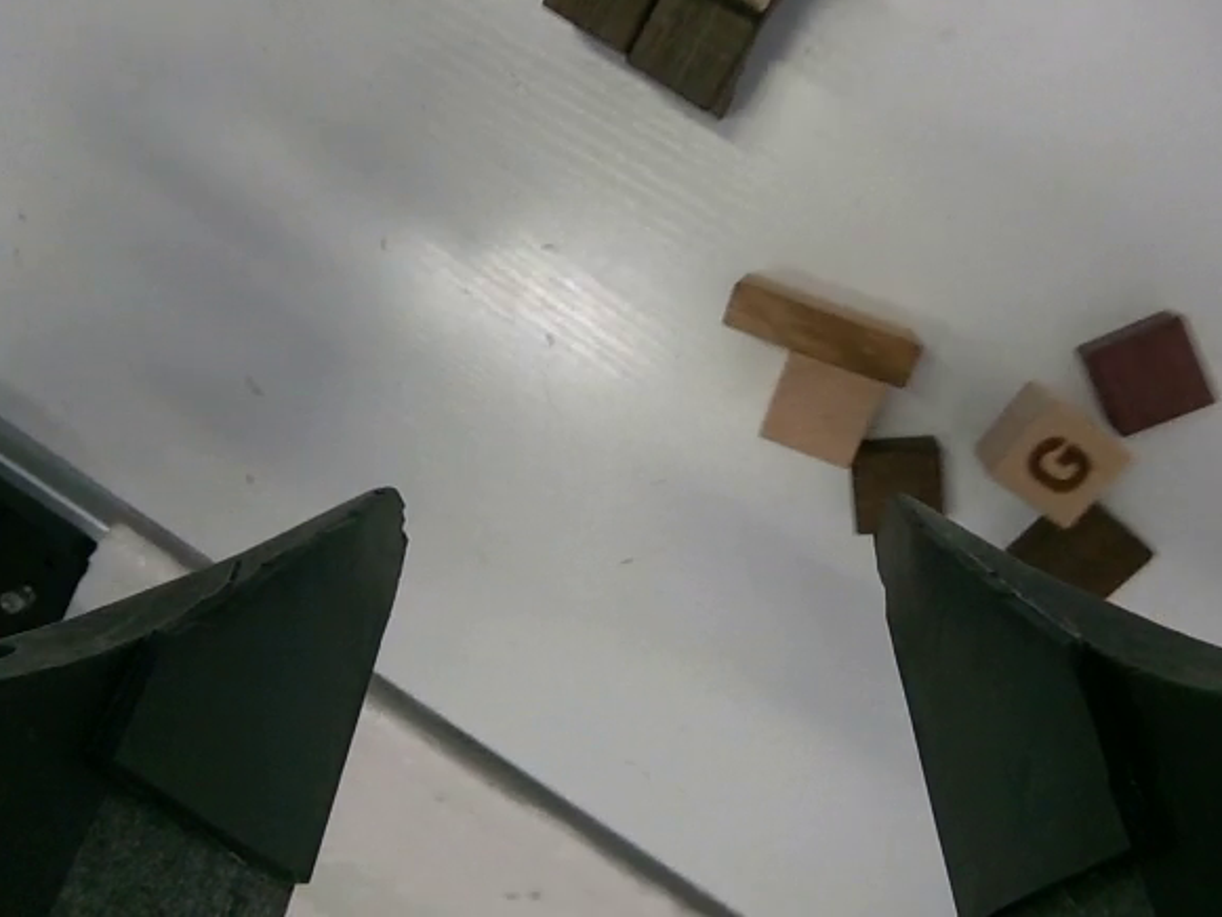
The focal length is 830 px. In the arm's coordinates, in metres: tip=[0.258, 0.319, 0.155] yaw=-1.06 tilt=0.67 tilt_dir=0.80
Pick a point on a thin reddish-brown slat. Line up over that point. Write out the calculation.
Thin reddish-brown slat: pixel (819, 331)
Where the gripper would land: (747, 365)
Offset right in the image ≈ 0.025 m
Offset up in the image ≈ 0.017 m
Image right, in the arm's axes = (cos(yaw), sin(yaw)) = (cos(-1.06), sin(-1.06)) = (0.489, -0.872)
Image up, in the arm's axes = (-sin(yaw), cos(yaw)) = (0.872, 0.489)
Move = offset right × image right + offset up × image up = 0.025 × (0.489, -0.872) + 0.017 × (0.872, 0.489) = (0.027, -0.013) m
Goal = tip + move = (0.258, 0.319) + (0.027, -0.013) = (0.285, 0.306) m
Distance to move = √(0.027² + (-0.013)²) = 0.030 m
Already lined up (within 0.02 m)? 0.030 ≥ 0.02, so no
